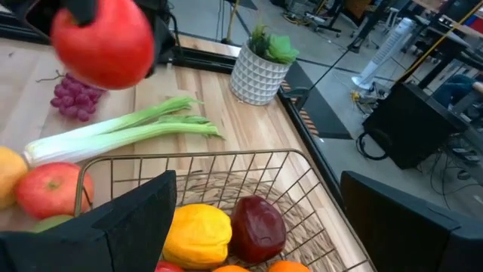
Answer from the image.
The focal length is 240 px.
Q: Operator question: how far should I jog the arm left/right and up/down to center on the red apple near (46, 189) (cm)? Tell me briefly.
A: Correction is 23 centimetres to the left and 9 centimetres down.
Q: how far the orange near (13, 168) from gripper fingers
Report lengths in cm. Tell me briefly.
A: approx 32 centimetres
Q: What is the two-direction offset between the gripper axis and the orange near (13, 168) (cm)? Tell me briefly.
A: It's 27 centimetres to the left and 8 centimetres down.
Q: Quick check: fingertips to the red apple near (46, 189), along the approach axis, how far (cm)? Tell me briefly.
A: About 14 centimetres, forward only.
